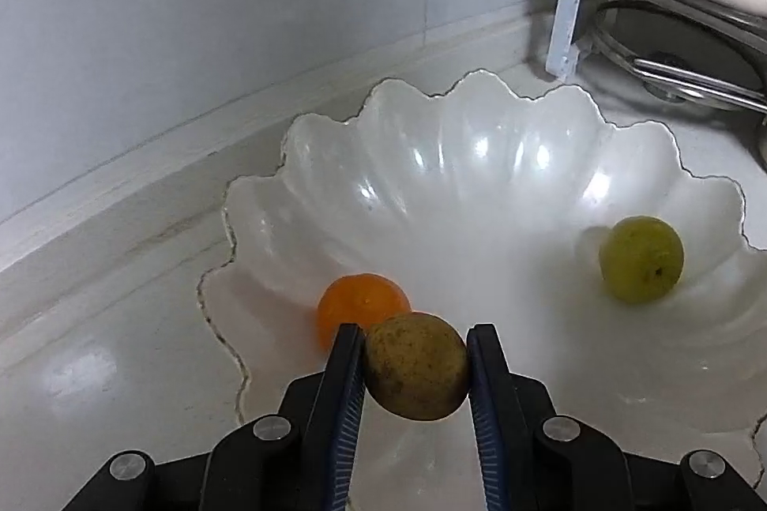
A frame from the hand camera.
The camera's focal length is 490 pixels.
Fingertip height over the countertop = 10.4 centimetres.
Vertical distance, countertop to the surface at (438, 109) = 5.8 centimetres.
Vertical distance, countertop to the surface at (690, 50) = 4.2 centimetres.
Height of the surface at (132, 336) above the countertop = 0.0 centimetres.
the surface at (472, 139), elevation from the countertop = 4.2 centimetres.
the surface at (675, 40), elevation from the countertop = 4.3 centimetres.
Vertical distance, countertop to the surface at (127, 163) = 5.6 centimetres.
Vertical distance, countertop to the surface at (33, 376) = 0.0 centimetres.
